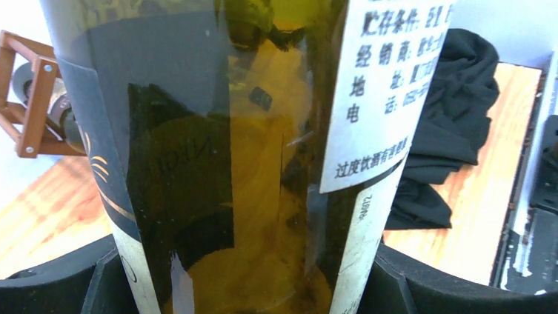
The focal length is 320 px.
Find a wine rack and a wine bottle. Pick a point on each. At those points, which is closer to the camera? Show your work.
Wine rack: at (40, 103), depth ≈ 37.7 cm
Wine bottle: at (248, 185), depth ≈ 5.8 cm
Depths: 5.8 < 37.7
Closer: wine bottle
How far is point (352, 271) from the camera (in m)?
0.073
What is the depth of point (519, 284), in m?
0.375
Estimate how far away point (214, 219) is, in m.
0.062
